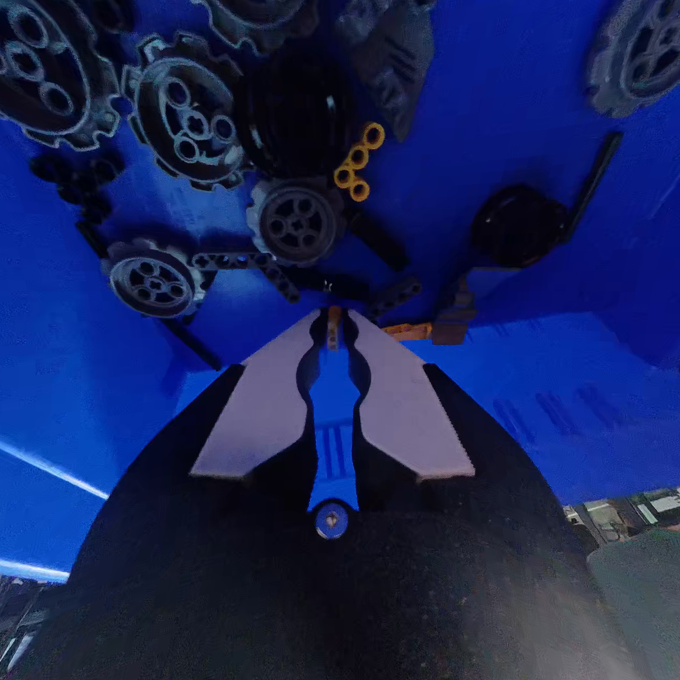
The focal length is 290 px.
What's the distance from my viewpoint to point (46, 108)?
Depth: 3.3 inches.
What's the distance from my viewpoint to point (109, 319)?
Depth: 4.8 inches.
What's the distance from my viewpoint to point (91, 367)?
Depth: 4.4 inches.
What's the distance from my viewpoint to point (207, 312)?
Depth: 5.9 inches.
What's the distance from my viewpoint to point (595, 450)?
Depth: 5.3 inches.
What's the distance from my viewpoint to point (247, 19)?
Depth: 2.9 inches.
